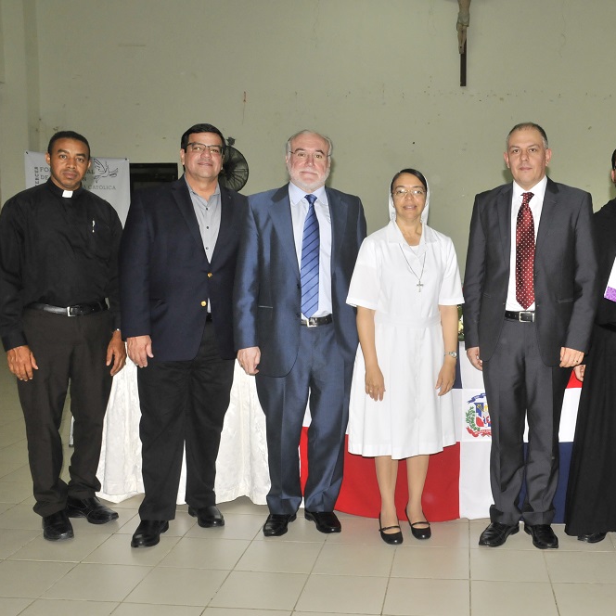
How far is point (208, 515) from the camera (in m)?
3.44
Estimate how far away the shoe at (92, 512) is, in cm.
347.3
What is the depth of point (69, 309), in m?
3.25
